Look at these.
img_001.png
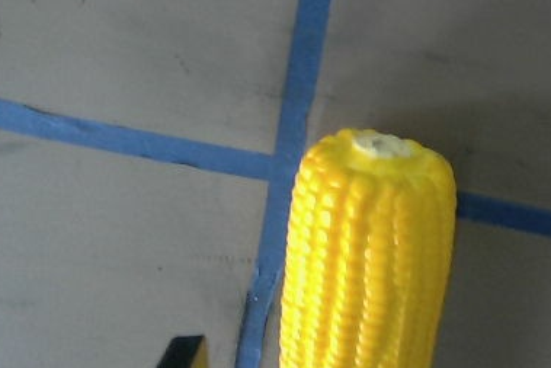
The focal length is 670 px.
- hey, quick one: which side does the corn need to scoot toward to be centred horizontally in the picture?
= left
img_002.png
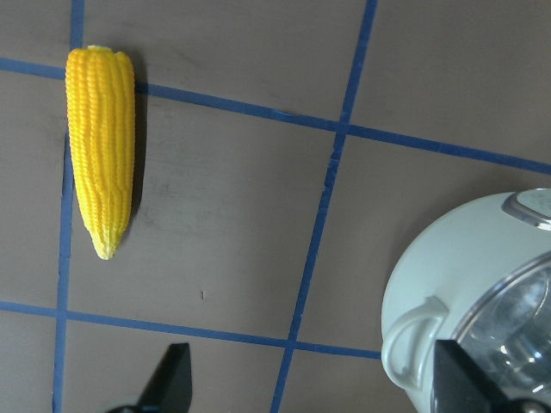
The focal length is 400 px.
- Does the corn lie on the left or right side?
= left
